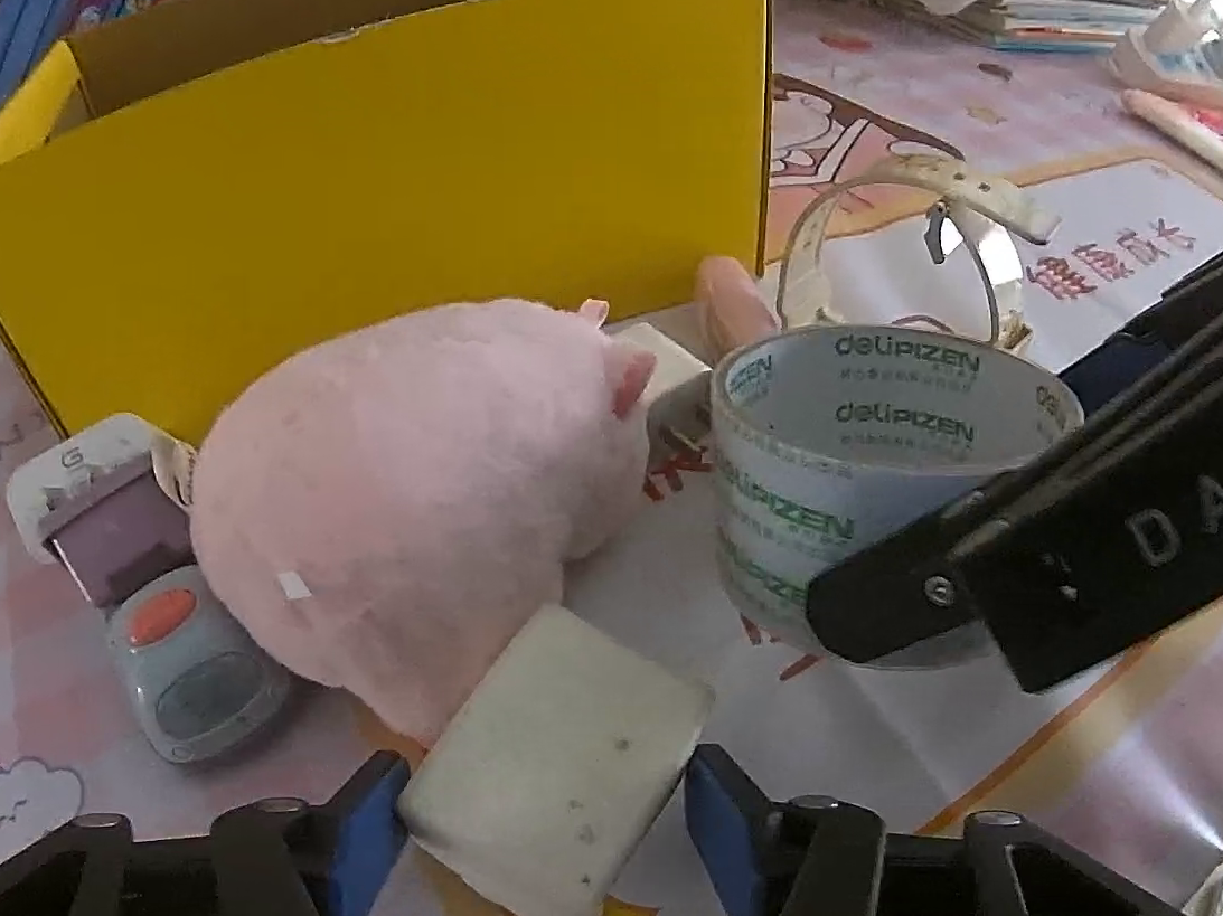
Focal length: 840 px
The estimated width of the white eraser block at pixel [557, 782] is 41 mm.
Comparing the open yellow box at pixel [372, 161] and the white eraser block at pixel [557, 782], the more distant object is the open yellow box.
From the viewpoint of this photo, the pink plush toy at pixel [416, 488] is 148 mm away.
